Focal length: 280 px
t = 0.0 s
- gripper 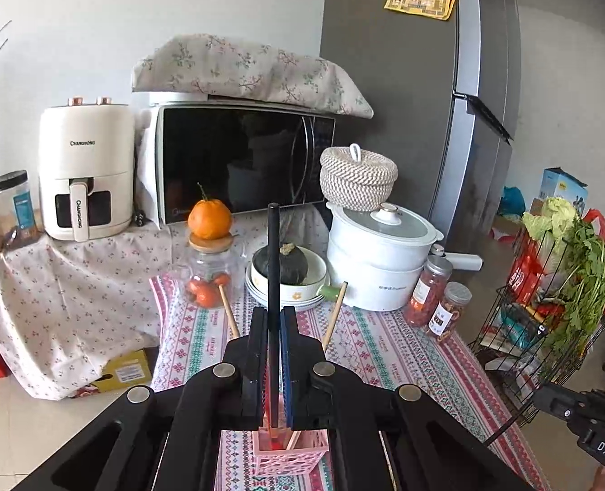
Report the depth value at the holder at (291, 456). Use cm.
22.0 cm or so.

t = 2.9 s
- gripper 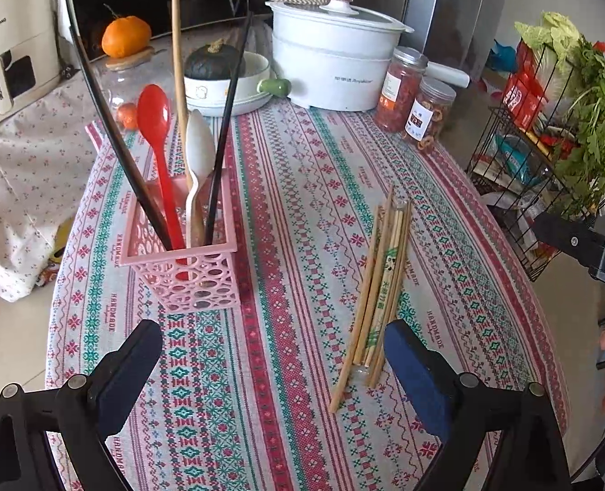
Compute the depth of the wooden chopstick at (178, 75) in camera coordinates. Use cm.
14.3 cm from the camera.

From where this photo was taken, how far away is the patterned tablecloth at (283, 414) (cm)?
About 19.8 cm from the camera.

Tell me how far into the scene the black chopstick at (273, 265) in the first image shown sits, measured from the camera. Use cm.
That's 14.2 cm.

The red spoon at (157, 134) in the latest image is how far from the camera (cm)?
I'd say 17.4 cm.

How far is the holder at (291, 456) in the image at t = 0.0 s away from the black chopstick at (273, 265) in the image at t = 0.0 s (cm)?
Approximately 21.6 cm.

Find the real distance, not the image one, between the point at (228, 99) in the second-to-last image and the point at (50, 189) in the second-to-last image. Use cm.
~42.7 cm

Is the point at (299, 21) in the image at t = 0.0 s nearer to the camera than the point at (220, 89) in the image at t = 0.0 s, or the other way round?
That would be the point at (220, 89) in the image at t = 0.0 s.

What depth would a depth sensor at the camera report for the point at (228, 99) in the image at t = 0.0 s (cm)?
The camera is 50.3 cm from the point at (228, 99) in the image at t = 0.0 s.

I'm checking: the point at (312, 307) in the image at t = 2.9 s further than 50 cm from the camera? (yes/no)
no

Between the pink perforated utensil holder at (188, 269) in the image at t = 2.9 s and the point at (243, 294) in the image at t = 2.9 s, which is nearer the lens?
Should be the pink perforated utensil holder at (188, 269) in the image at t = 2.9 s.

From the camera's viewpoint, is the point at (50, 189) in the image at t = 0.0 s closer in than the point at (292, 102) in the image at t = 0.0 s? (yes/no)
yes

